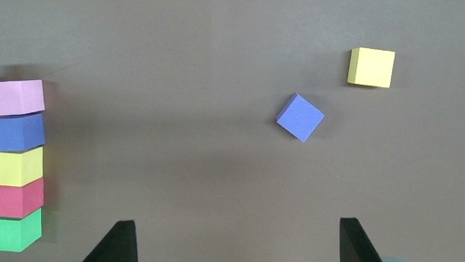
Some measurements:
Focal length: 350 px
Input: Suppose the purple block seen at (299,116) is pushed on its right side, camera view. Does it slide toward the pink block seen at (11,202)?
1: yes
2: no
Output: 1
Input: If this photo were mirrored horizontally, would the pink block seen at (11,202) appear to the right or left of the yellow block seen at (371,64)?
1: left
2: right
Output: 2
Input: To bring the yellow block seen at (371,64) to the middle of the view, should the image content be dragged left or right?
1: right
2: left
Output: 2
